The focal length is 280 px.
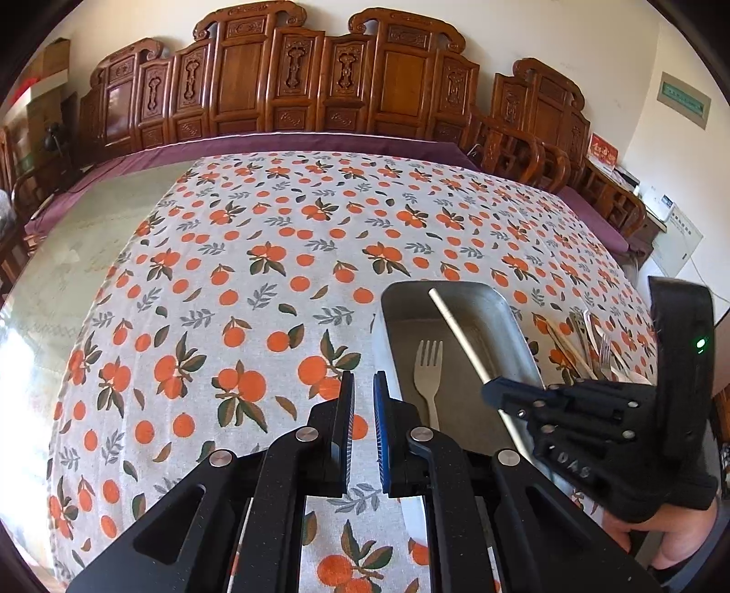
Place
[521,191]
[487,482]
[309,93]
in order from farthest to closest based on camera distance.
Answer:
1. [309,93]
2. [521,191]
3. [487,482]

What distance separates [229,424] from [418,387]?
0.156 m

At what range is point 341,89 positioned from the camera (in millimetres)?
913

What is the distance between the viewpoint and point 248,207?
0.374m

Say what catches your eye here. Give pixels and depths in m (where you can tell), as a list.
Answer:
- grey metal tray (465, 395): 0.230 m
- pale chopstick (461, 337)
- tablecloth (274, 255): 0.314 m
- pale fork (427, 368): 0.231 m
- bare glass strip (77, 260)

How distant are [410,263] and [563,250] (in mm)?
355

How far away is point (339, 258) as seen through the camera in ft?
1.063

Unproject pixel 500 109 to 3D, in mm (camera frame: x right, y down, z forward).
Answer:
(659, -977, 987)

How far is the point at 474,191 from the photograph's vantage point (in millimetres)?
521

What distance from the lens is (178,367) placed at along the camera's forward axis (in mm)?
209

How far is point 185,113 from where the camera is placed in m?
0.841

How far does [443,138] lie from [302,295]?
3.919 feet

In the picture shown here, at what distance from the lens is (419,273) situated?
32.6 centimetres

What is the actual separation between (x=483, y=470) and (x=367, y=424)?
149 mm

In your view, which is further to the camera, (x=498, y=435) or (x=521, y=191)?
(x=521, y=191)

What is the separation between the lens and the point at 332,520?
6.13 inches

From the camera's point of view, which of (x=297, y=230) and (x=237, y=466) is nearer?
(x=237, y=466)

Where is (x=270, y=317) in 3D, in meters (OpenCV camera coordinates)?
(-0.090, 0.007, 0.259)
